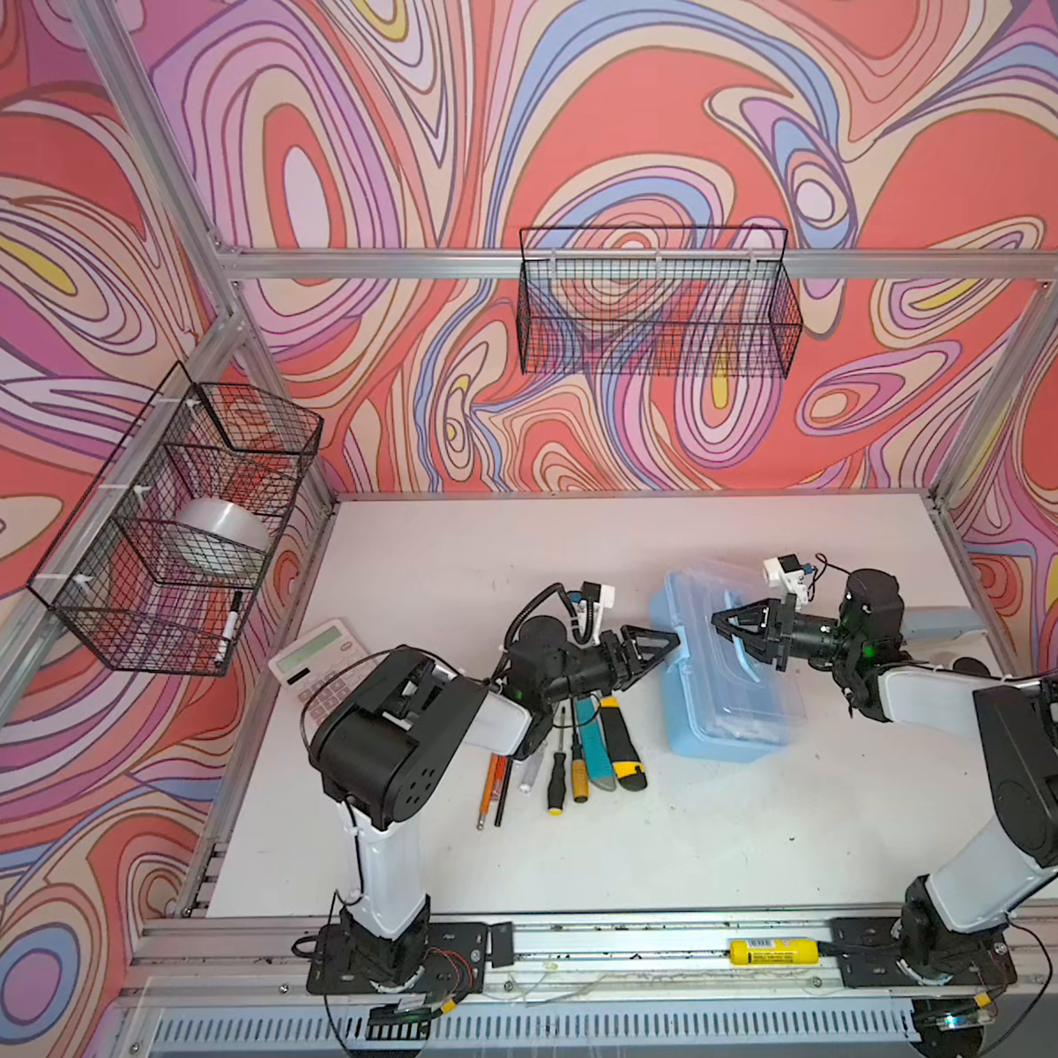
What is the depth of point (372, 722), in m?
0.527
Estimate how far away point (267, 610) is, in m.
1.074
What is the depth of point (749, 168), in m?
0.863
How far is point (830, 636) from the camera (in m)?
0.791
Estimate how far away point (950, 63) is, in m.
0.776
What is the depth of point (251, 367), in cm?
102.3
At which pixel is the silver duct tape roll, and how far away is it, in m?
(230, 540), 0.714 m
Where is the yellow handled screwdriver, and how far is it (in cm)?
(580, 773), 87.4 cm
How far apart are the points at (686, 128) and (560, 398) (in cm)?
44.4
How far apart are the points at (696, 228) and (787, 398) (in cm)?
34.1
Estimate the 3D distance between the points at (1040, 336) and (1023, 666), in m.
0.524
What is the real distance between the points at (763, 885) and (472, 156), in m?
1.009
